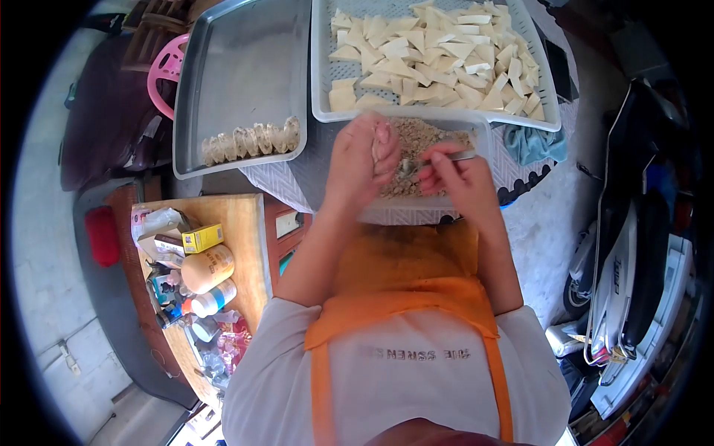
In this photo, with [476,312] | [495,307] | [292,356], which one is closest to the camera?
[292,356]

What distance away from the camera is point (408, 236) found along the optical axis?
16.83 inches

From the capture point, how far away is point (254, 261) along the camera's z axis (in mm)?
603

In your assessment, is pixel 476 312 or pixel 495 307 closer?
pixel 476 312

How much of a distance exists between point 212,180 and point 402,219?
1.301 meters

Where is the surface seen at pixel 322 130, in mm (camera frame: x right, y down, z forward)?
(-69, -184, 371)

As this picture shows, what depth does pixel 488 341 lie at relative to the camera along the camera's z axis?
0.203 meters

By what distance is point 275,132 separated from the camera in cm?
34.7

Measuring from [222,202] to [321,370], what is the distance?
22.52 inches

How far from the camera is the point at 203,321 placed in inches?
24.32

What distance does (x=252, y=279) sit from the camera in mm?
617

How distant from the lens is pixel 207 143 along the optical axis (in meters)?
0.356

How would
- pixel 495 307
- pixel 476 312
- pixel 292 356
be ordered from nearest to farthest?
pixel 292 356 < pixel 476 312 < pixel 495 307

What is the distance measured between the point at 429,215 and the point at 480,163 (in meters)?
0.175

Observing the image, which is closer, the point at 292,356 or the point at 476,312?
the point at 292,356

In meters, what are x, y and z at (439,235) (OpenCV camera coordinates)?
(0.150, 0.002, 0.423)

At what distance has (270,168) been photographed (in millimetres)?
396

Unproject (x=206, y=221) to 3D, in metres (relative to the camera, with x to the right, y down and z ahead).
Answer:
(-0.494, -0.041, 0.606)

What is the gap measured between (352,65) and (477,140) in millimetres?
254

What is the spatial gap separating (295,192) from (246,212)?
0.257 meters

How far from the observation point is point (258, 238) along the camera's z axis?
59.3cm

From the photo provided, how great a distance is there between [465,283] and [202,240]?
1.963 ft
